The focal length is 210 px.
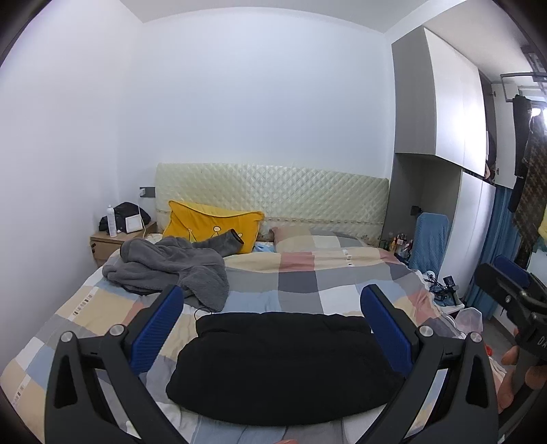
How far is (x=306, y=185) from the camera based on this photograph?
1.408 meters

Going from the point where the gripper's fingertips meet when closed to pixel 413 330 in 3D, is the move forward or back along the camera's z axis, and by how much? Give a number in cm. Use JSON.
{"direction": "back", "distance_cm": 6.6}

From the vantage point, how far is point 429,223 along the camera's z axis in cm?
109.5

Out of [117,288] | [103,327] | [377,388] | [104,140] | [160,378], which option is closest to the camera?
[377,388]

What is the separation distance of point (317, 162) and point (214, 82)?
0.980 meters

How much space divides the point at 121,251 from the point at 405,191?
1998mm

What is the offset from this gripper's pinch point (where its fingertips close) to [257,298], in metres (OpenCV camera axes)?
(-0.053, 0.261, 0.686)

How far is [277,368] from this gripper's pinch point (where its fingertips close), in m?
0.344

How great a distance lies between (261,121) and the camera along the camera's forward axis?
1.351 metres

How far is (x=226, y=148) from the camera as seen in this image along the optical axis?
1.391 m

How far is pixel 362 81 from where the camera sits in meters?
1.259

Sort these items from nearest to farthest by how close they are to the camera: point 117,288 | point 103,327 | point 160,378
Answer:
point 160,378
point 103,327
point 117,288

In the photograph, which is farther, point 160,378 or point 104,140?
point 104,140

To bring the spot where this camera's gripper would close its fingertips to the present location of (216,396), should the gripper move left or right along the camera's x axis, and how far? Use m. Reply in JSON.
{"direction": "left", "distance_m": 0.107}

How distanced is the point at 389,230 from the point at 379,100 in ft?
3.546

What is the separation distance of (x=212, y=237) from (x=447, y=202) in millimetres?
1696

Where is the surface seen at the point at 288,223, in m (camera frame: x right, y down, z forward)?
(0.117, -0.015, 1.457)

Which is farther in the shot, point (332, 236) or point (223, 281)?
point (332, 236)

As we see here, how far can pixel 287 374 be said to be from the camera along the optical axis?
0.348 meters

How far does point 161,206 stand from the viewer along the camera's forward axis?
4.504 feet

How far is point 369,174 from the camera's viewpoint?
58.20 inches

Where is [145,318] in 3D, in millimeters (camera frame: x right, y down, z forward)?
(-56, 42, 75)

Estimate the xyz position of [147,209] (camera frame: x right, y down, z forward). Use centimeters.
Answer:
(-100.4, -12.9, 149.9)

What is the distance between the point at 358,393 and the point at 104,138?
1968 mm

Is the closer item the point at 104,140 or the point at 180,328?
the point at 180,328

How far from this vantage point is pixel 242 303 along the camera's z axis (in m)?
0.779

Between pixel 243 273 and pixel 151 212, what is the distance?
3.436 feet
